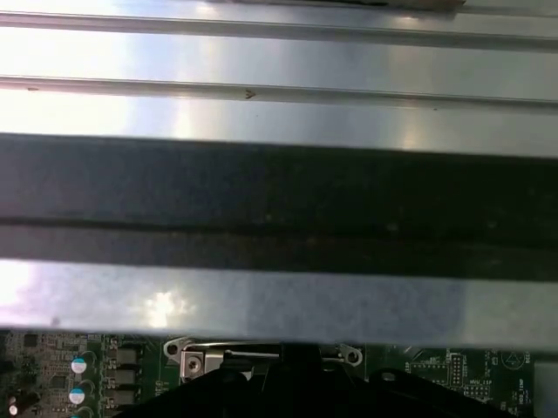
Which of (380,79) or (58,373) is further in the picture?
(380,79)

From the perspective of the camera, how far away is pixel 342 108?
0.692 ft

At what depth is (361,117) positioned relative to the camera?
8.31 inches

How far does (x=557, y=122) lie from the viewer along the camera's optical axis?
0.21 metres

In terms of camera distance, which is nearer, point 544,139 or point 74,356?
point 74,356

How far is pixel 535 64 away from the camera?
210 mm

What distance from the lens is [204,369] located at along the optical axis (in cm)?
17.3

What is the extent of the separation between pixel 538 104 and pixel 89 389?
304mm

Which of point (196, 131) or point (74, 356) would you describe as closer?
point (74, 356)

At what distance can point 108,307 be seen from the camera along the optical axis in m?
0.15

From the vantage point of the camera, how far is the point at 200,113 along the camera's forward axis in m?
0.21

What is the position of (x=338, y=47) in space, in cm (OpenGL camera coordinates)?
(3.8, 10.2, -21.1)

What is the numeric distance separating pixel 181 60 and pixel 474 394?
0.821 ft

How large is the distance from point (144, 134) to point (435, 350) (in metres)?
0.21

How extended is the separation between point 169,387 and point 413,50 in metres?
0.24

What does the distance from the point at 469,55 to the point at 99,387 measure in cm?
28.4

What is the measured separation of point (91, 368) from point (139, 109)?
0.488 ft

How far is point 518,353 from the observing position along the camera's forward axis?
180 mm

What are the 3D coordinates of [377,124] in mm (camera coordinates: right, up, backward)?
(61, 54, -211)

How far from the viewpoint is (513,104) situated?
0.690 ft

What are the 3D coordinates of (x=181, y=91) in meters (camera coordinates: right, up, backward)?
(-0.058, 0.074, -0.210)
